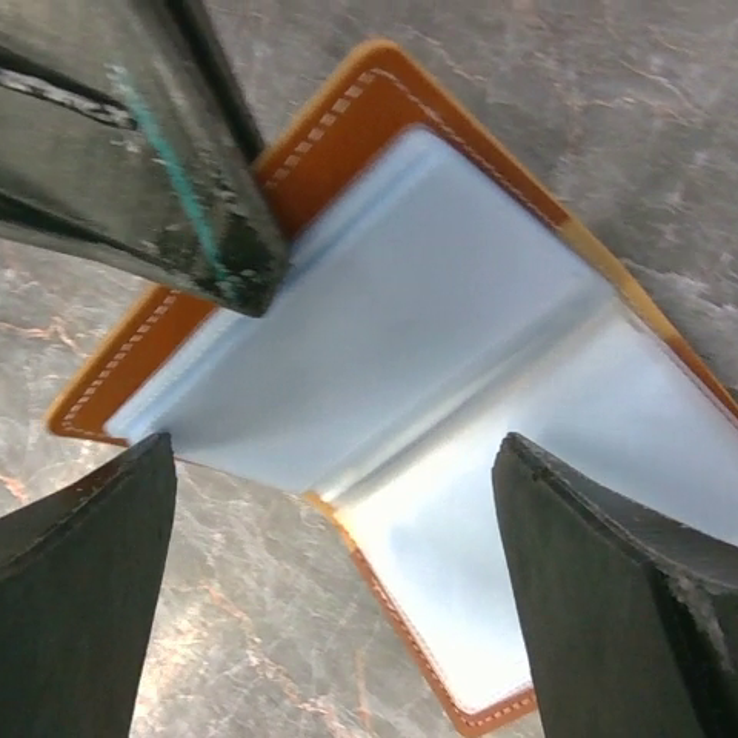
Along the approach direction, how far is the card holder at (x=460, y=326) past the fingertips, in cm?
1.2 cm
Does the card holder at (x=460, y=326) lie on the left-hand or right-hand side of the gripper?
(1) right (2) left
1
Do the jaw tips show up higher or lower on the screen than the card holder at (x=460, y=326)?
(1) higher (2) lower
2
